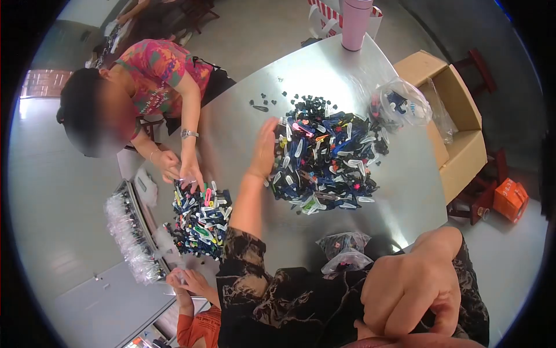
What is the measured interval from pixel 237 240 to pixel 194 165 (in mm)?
274

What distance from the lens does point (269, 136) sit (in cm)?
40.5

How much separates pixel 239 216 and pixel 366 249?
18.78 inches

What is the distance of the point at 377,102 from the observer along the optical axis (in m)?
0.366

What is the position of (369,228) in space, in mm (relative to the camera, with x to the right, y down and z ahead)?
(325, 194, 588)

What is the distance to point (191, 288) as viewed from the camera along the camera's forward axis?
0.543m

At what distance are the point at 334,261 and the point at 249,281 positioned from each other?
19.4cm

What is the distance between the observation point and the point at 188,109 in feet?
1.634

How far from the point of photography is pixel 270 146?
403mm

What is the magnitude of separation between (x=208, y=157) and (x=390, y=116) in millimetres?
545

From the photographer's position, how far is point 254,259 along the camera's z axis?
0.368 metres

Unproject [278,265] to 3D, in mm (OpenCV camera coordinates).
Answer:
(-14, 311, 567)

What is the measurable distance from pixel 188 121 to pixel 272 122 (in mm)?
290

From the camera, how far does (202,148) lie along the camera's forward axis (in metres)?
0.571

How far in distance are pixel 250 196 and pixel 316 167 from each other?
178 mm

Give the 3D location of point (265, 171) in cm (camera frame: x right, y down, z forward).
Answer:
(-4.0, -1.2, 41.1)

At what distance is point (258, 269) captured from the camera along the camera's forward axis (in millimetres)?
341

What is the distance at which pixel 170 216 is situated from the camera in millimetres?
681
